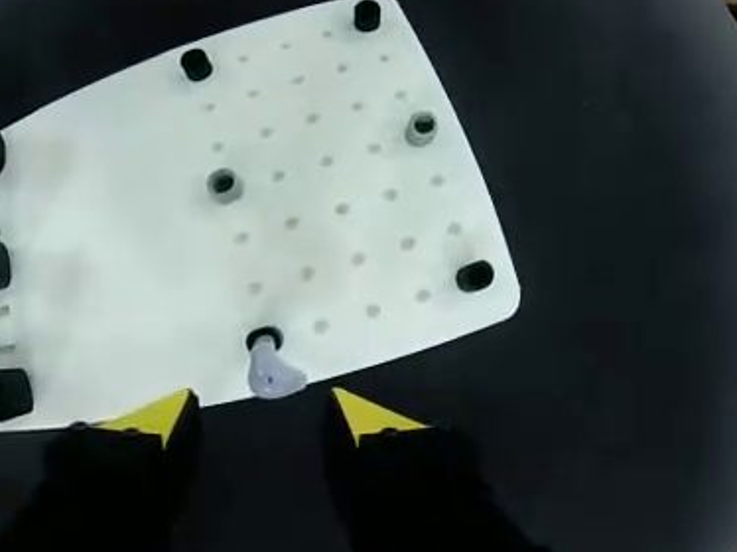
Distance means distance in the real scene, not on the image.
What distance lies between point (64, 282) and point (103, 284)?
0.070 ft

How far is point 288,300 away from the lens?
0.499ft

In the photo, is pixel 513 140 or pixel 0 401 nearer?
pixel 0 401

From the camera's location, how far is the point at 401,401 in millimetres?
157

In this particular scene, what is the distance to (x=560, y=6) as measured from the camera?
0.19 metres

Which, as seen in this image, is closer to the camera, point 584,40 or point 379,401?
point 379,401

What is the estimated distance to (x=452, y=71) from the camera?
17.4 centimetres

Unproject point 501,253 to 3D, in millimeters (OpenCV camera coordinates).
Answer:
(54, -8, 162)

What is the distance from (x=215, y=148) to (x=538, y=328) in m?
0.15

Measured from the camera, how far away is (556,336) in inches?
6.54

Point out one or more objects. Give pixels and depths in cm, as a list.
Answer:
- board (320, 180): 15.8 cm
- earbud (270, 367): 11.9 cm

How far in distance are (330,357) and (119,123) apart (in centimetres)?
13.7

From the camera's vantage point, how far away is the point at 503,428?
16.0 cm

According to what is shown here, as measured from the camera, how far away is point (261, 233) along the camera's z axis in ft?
0.50

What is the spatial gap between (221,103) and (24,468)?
0.20 metres

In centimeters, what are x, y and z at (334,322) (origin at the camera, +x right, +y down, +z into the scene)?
(-1.2, 1.7, 15.3)

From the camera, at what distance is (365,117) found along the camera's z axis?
0.16 meters
